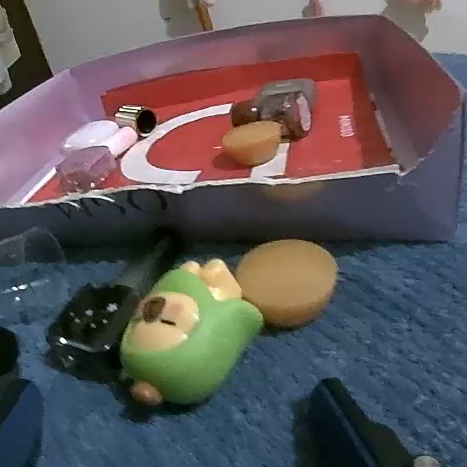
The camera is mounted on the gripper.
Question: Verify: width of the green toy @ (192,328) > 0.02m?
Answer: yes

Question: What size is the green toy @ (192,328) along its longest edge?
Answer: about 0.050m

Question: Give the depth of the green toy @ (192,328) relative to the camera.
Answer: about 0.116m

